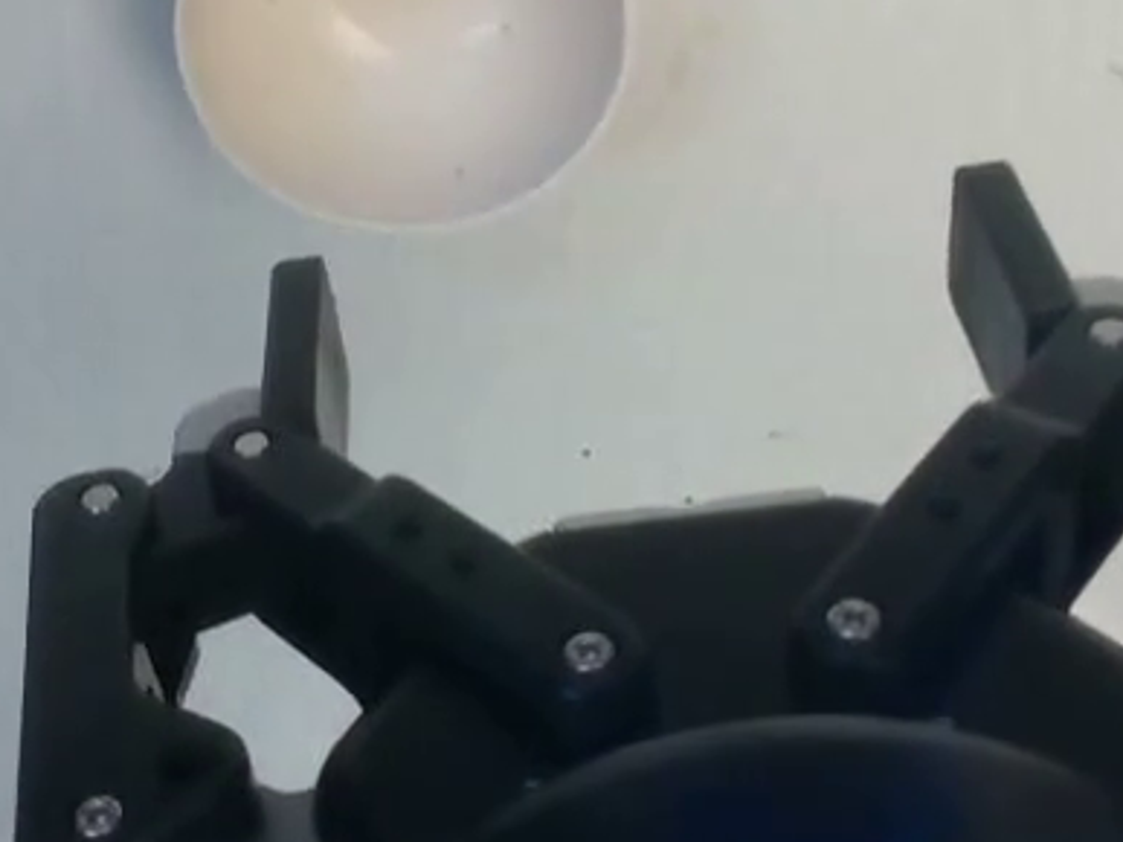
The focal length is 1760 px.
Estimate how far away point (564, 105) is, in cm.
48.5
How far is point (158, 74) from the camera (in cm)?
52.8
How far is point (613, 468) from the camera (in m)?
0.637
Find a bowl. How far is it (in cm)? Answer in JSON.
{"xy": [401, 18], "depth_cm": 50.3}
